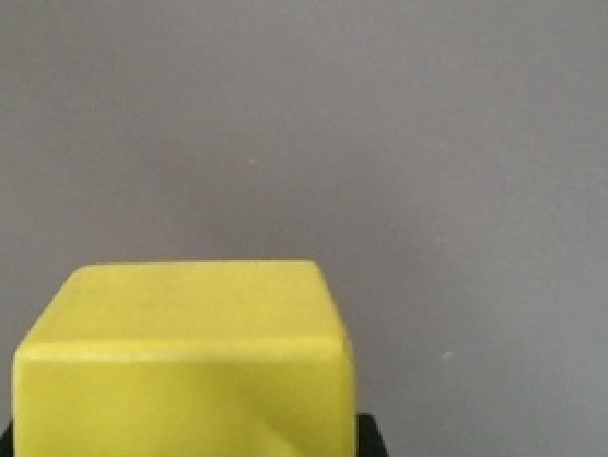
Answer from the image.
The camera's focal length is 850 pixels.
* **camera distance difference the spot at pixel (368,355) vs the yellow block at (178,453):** 17in
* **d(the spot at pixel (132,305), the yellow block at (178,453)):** 1in
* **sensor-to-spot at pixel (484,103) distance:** 20in
